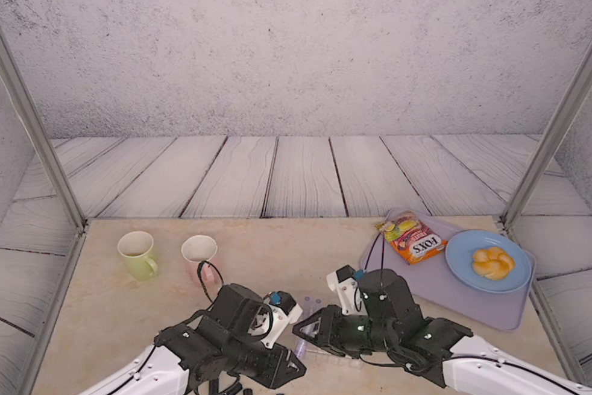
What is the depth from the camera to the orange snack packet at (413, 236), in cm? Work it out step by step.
Physical size ≈ 14.5 cm
Edge pixels: (394, 215), (432, 257)
Apparent size = √((432 − 394)² + (257 − 215)²) = 57 px
Focal length ≈ 460 px
Depth = focal length × physical size / apparent size = 460 × 14.5 / 57 = 117.0 cm
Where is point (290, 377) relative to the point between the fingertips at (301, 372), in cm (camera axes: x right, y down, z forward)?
-2.1, -0.1, -3.8
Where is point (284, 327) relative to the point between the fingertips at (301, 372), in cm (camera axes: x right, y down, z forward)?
-3.1, -8.5, -5.4
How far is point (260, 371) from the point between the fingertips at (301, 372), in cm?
10.9
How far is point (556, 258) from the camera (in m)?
1.119
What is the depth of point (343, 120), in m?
1.044
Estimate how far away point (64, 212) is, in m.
1.212
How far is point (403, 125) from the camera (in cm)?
105.6
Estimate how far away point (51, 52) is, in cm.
92.6
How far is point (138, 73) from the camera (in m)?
0.959
